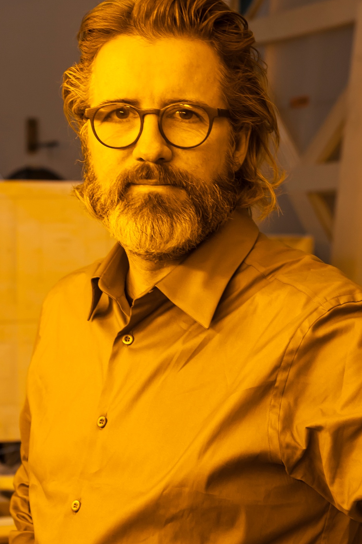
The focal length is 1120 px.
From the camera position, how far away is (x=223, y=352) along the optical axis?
1125mm

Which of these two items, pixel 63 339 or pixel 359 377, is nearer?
pixel 359 377

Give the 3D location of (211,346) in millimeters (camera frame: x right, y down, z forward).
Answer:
(31, 75, 1137)

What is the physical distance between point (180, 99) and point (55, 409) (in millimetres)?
377

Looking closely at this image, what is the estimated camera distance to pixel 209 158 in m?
1.22

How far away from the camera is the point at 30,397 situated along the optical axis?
4.65 ft

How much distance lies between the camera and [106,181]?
1.24 metres

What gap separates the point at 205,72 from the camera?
1.20m

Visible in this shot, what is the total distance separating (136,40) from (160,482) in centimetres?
47

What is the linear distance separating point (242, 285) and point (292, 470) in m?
0.20

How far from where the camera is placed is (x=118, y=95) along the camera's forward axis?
1199 millimetres

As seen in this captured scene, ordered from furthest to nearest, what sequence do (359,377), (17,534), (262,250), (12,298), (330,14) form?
(330,14), (12,298), (17,534), (262,250), (359,377)

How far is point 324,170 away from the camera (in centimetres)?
417

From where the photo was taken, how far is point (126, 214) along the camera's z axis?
1208mm

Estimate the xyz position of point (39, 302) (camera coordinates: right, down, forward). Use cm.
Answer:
(-38, 8, 297)

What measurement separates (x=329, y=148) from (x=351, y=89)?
1.08ft

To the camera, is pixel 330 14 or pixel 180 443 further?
pixel 330 14

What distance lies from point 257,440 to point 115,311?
0.28 m

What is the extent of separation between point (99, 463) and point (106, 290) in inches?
8.1

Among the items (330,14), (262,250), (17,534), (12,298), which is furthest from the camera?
(330,14)

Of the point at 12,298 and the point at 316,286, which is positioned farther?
the point at 12,298

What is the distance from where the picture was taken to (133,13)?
122 cm

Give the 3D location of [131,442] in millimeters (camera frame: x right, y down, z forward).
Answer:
(-51, 174, 1145)
